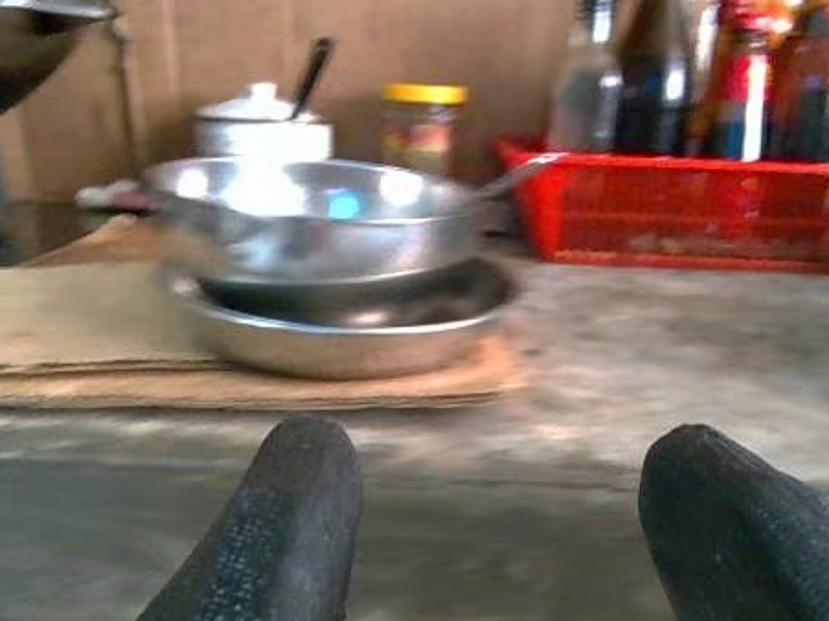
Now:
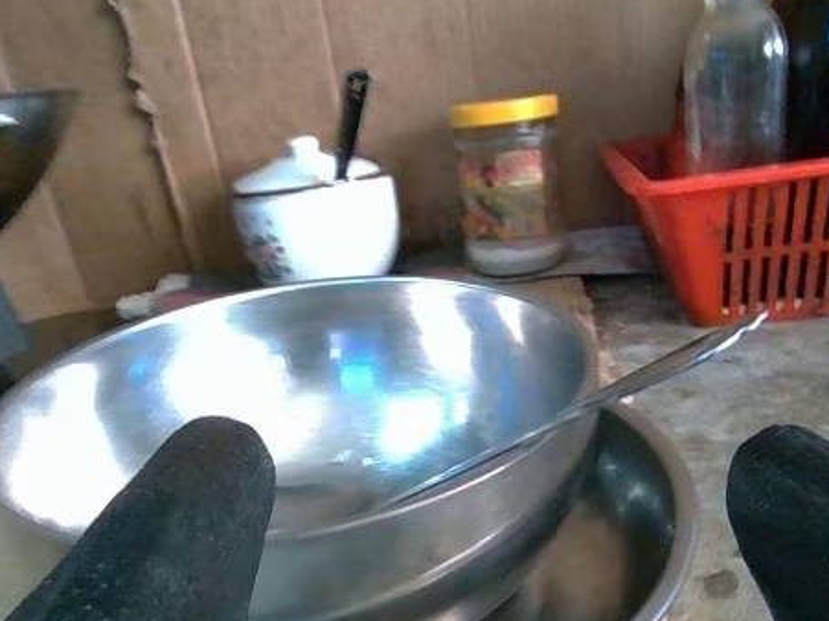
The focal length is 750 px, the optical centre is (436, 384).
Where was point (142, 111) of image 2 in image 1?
[116, 36]
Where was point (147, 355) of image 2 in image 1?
[210, 179]
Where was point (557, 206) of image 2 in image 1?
[451, 172]
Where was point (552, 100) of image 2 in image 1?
[463, 91]
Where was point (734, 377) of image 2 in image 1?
[559, 286]
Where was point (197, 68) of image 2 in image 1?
[174, 10]
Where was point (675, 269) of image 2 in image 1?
[532, 218]
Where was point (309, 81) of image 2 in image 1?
[268, 41]
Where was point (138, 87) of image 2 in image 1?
[118, 15]
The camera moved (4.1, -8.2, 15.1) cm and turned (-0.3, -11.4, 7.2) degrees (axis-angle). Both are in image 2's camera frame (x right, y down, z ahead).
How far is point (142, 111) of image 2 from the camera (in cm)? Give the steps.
Same point in image 1: (116, 36)
Lens distortion: small
Corrected for the turn = (116, 36) rotated by (0.3, 11.4, -7.2) degrees = (242, 85)
Disparity in x = 242 - 142 = 100 px
Pixels from centre = 242 - 436 = -194 px
Depth = (focal length × move right - pixels from centre × move ahead) / disparity = (750 × 4.1 - (-194) × 15.1) / 100 = (3075 - (-2929.4)) / 100 = 6004.4 / 100 = 60.0 cm
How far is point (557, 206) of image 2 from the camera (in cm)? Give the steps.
Same point in image 1: (451, 172)
Lens distortion: small
Corrected for the turn = (451, 172) rotated by (0.3, 11.4, -7.2) degrees = (575, 154)
Disparity in y = 154 - 206 = -52 px
Pixels from centre = 154 - 384 = -230 px
Depth = (focal length × move down - pixels from centre × move ahead) / disparity = (750 × (-8.2) - (-230) × 15.1) / (-52) = (-6150 - (-3473)) / (-52) = -2677 / (-52) = 51.5 cm
